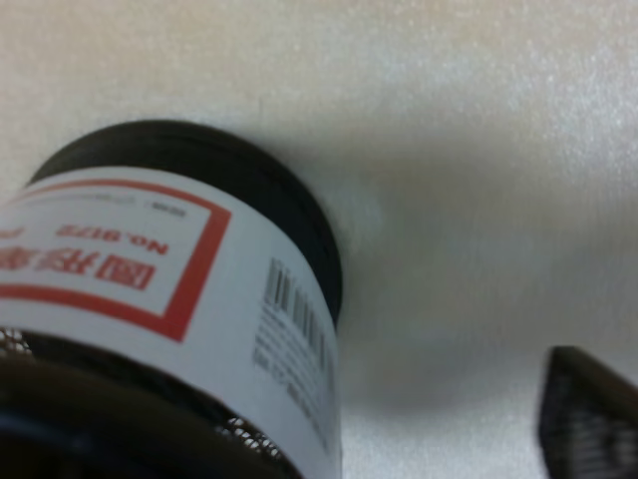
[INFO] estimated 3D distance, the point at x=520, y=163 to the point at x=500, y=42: 28 millimeters
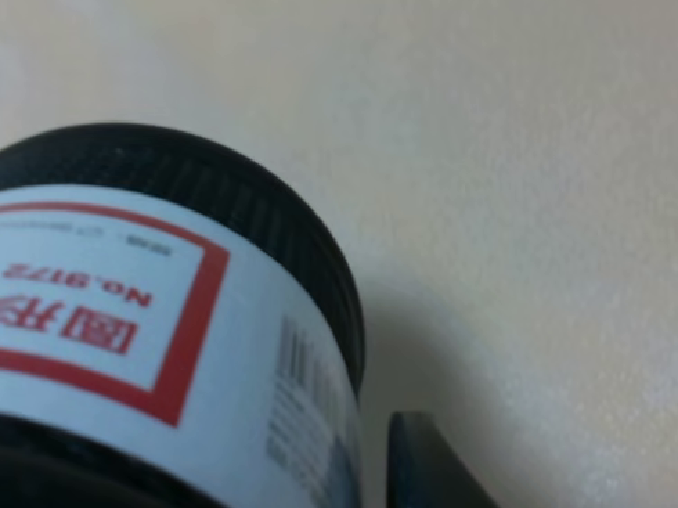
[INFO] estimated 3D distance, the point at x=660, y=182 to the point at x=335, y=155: 84 millimeters
